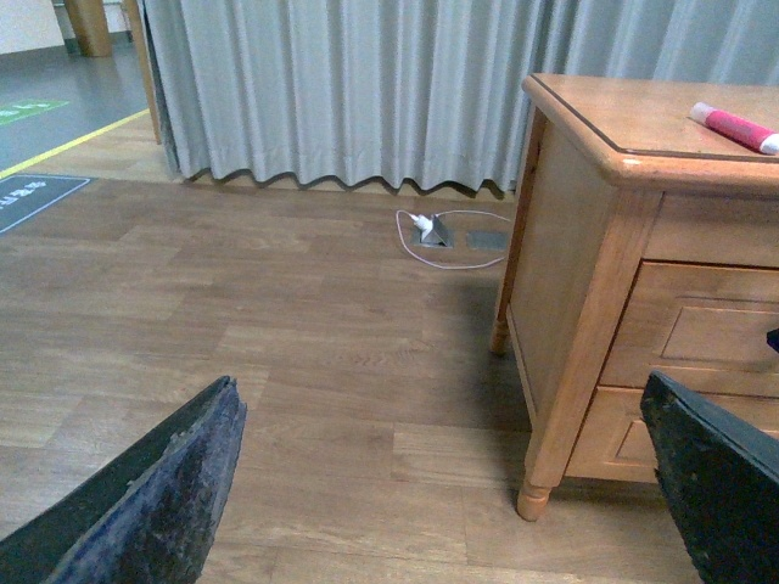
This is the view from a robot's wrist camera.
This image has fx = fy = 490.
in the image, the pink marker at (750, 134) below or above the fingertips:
above
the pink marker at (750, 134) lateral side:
right
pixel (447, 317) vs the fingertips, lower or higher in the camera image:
higher
